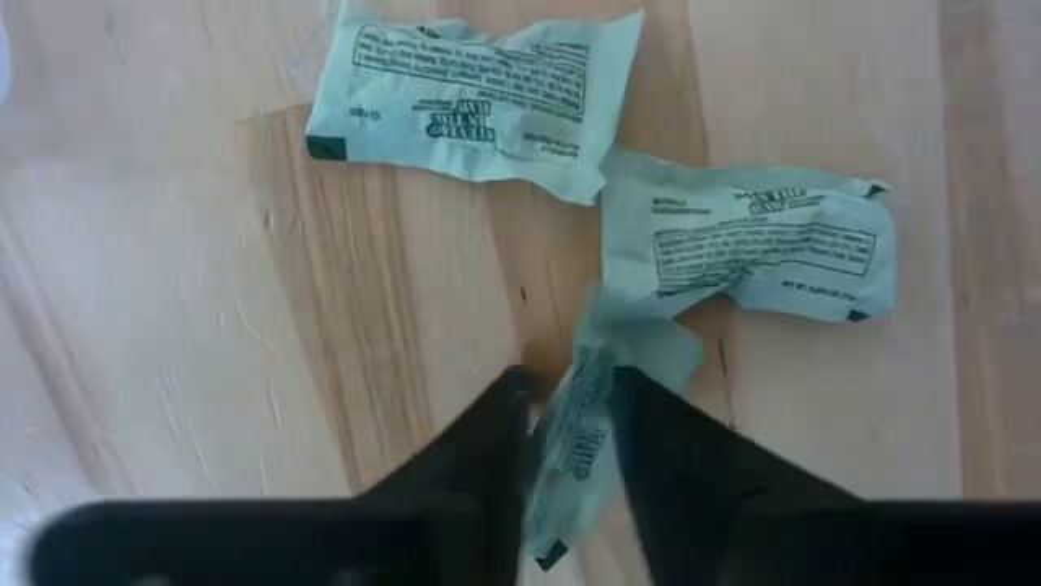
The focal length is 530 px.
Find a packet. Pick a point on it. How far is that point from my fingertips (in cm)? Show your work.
Where the fingertips would meet: pixel (574, 390), depth ≈ 11.0 cm
Packet: pixel (457, 103), depth ≈ 8.9 cm
Ahead = object depth - fingertip depth = 8.9 - 11.0 = -2.1 cm
Right of the fingertips ≈ -2.2 cm
Down from the fingertips ≈ -5.2 cm
Total distance = sqrt(ahead^2 + right^2 + down^2) = sqrt((-2.1)^2 + (-2.2)^2 + (-5.2)^2) = 6.0 cm
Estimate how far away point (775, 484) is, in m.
0.061
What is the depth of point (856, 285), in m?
0.095
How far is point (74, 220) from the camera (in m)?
0.095
